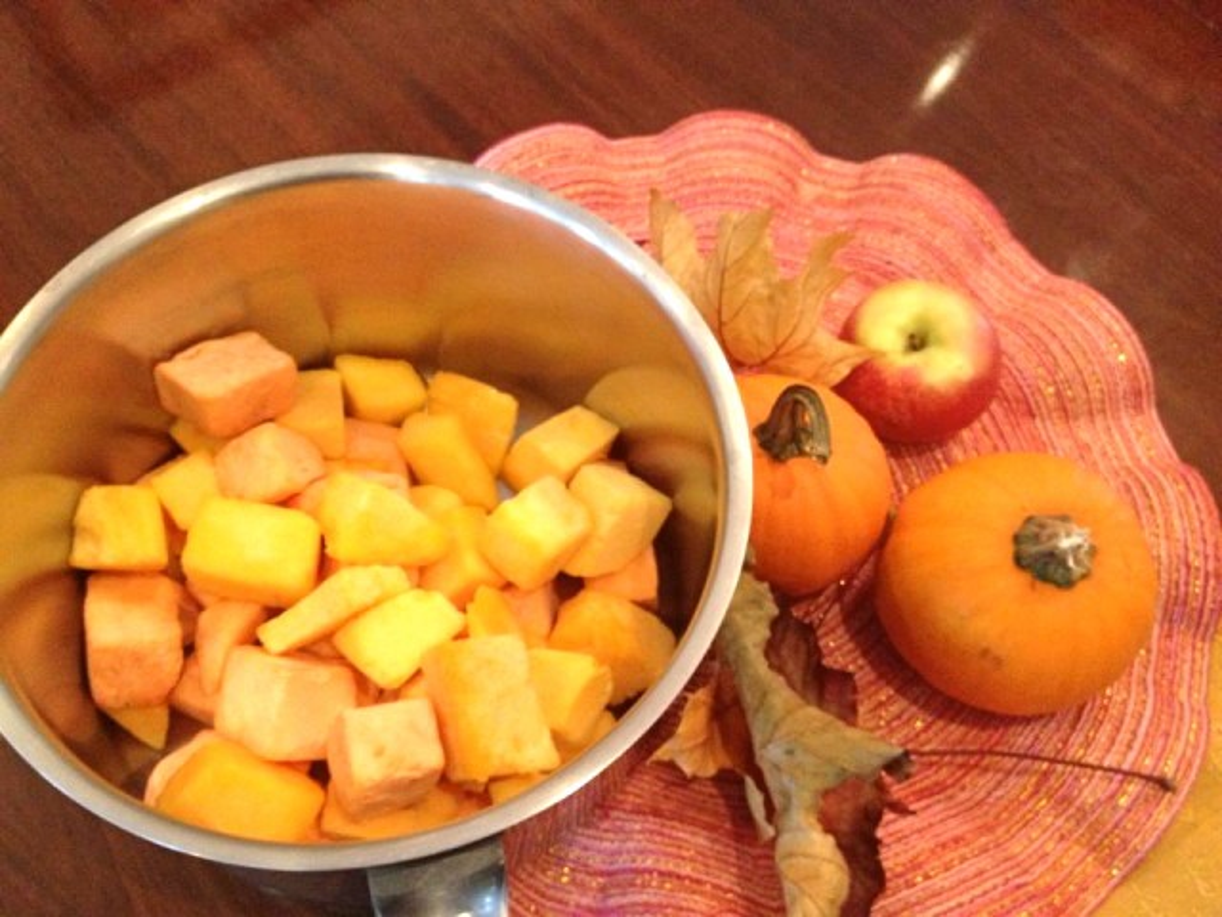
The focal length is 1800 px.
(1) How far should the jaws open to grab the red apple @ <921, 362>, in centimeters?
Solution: about 7 centimeters
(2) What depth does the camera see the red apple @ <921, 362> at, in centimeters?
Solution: about 82 centimeters
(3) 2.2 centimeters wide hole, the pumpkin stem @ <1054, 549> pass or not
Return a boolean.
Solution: false
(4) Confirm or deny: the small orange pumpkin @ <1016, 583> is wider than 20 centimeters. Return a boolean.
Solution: false
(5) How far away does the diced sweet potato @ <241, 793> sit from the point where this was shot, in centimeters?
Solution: about 69 centimeters
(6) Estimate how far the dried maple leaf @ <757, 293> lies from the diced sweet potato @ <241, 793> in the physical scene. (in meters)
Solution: about 0.31 meters
